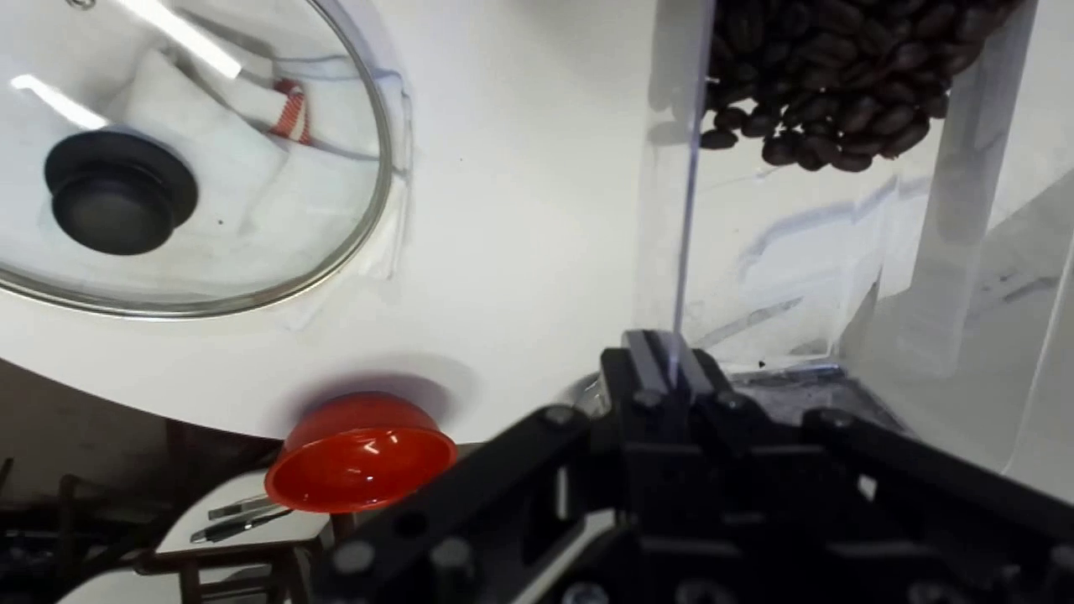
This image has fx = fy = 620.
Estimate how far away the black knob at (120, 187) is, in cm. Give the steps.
Actual size ~ 5.4 cm
Edge pixels: (120, 132), (120, 254)
Apparent size = 254 - 132 = 122 px
Distance from the camera = focal length * actual size / apparent size = 620 * 5.4 / 122 = 27.4 cm
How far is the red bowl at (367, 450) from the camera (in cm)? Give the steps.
Actual size ~ 15.8 cm
Edge pixels: (283, 505), (422, 411)
Apparent size = sqrt((422 - 283)**2 + (505 - 411)**2) = 168 px
Distance from the camera = focal length * actual size / apparent size = 620 * 15.8 / 168 = 58.3 cm
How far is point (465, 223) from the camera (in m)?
0.418
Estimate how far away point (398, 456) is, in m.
0.602
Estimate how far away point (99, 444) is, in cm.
182.8
